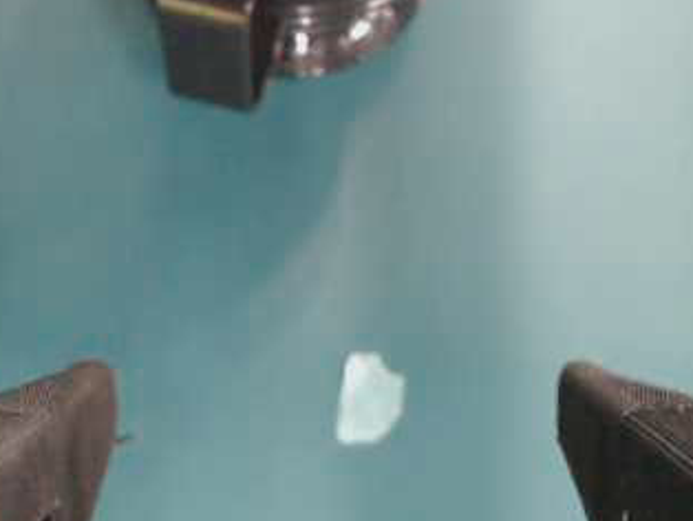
Need to know how much deeper the surface at (221, 341) is than the surface at (603, 442). I need it in centimeters.
Answer: 12.4cm.
Need to know how much deeper the surface at (616, 102) is than the surface at (67, 464). I need it in centimeters.
Answer: 15.4cm.
Estimate how far from the lens the surface at (585, 118) is. I need it in centimeters.
Answer: 29.3cm.
How far is the surface at (585, 118) to the surface at (67, 464)? I need it in centimeters.
Answer: 17.8cm.
what is distance between the surface at (484, 135) and the surface at (616, 102)
I need it in centimeters.
Answer: 2.9cm.
